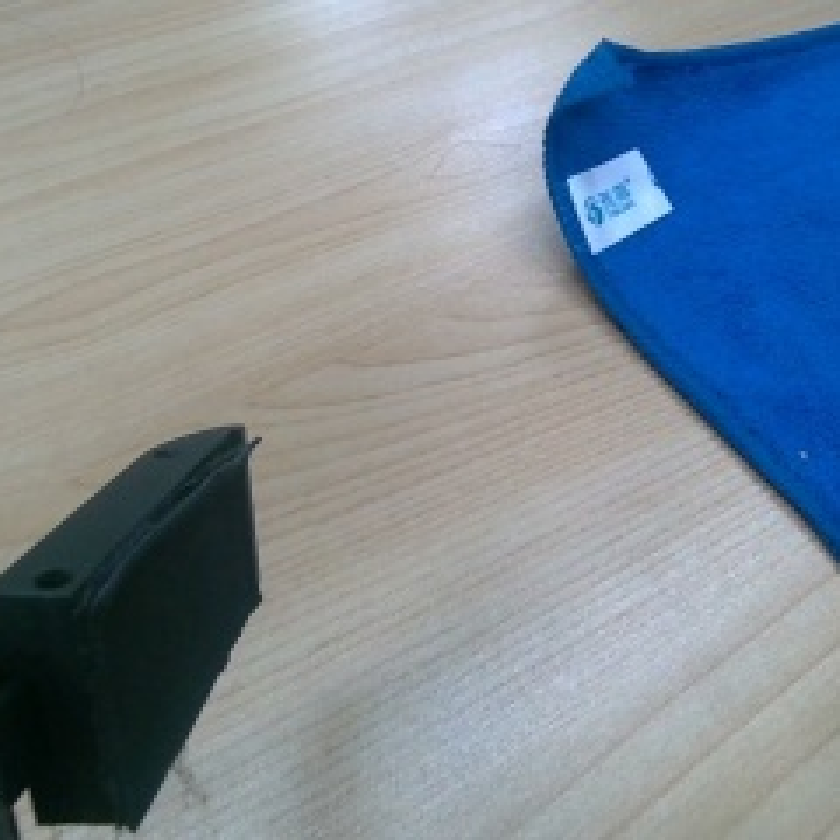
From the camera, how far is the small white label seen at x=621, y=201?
0.206 metres from the camera.
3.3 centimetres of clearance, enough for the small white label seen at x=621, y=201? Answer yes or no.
yes
